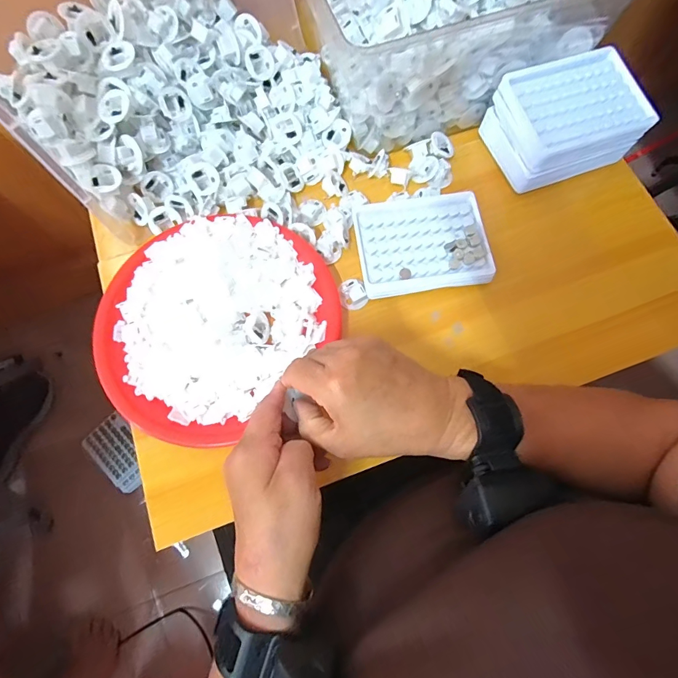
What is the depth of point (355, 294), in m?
0.398
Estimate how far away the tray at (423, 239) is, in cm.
40.5
